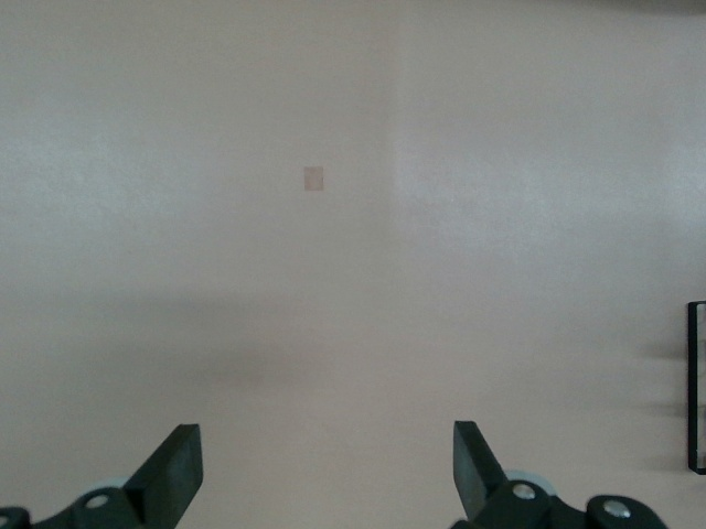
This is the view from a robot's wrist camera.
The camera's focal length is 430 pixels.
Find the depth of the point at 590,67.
53.3cm
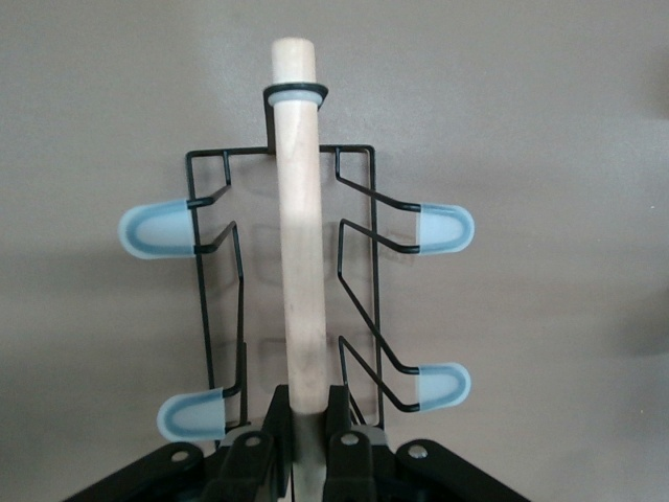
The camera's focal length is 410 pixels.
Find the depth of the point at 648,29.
33.4cm
